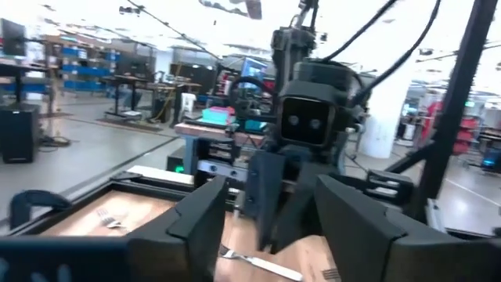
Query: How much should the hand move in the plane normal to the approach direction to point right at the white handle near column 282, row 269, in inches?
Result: Right by 1.6 inches and down by 11.3 inches
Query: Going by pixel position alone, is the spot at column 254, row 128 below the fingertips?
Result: No
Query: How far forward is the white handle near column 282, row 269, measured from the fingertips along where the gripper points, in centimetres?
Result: 22.8 centimetres
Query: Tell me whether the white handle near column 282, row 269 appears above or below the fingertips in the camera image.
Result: Below
